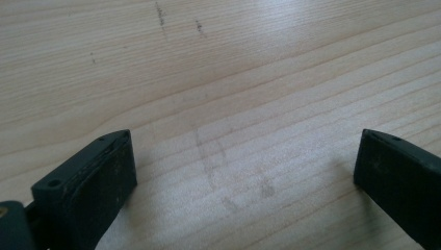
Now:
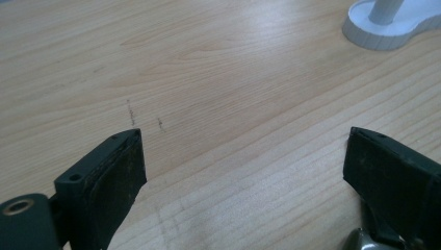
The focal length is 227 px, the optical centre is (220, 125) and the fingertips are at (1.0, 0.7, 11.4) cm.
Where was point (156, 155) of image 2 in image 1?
[193, 63]
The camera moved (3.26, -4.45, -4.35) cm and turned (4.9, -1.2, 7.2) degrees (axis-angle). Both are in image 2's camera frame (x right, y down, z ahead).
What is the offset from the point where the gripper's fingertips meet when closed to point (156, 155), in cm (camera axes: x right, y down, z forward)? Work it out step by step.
Match in image 1: (193, 63)
Lens distortion: small
Corrected for the turn = (193, 63) rotated by (-4.9, 1.2, -7.2) degrees = (192, 87)
Parallax in y = 87 − 155 = -68 px
Pixels from centre = 87 − 125 = -38 px
Depth = (focal length × move down − pixels from centre × move ahead) / parallax = (227 × (-4.45) − (-38) × (-4.35)) / (-68) = (-1010.15 − 165.3) / (-68) = -1175.45 / (-68) = 17.3 cm
Right of the camera = (x − centre x) × depth / focal length = (156 − 220) × 17.3 / 227 = -4.9 cm
Down from the camera = (y − centre y) × depth / focal length = (155 − 125) × 17.3 / 227 = 2.3 cm
From the fingertips = (right, down, depth) − fingertips = (-4.9, 2.3, 17.3) − (1.0, 0.7, 11.4) = (-5.9, 1.6, 5.9) cm
Between the fingers? no
